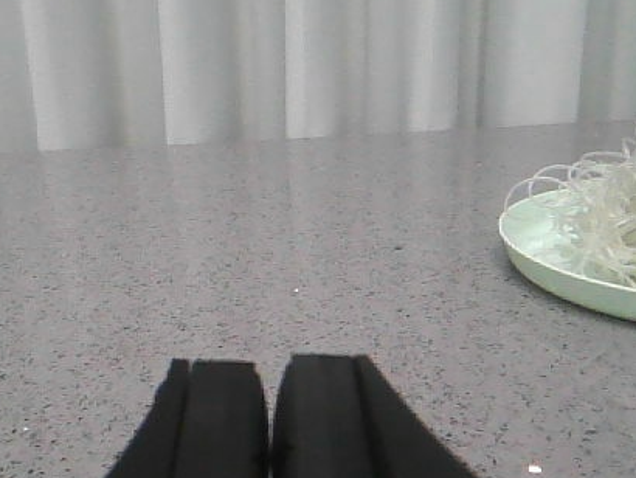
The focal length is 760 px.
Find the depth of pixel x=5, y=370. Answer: 344 millimetres
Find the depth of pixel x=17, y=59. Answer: 761 millimetres
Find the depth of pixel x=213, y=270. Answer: 451 millimetres
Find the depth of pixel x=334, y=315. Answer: 389 millimetres
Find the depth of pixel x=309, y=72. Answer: 775 millimetres
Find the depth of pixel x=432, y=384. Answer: 323 millimetres
